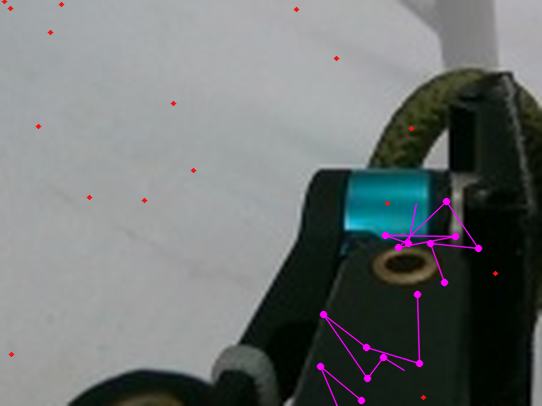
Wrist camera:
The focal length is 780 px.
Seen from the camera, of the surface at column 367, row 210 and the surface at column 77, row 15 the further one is the surface at column 77, row 15.
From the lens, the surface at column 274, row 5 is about 42 centimetres away.
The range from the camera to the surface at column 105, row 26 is 44 centimetres.
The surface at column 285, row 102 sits 37 centimetres from the camera.
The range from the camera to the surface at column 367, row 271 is 7 centimetres.
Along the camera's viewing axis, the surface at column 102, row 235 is 35 centimetres out.
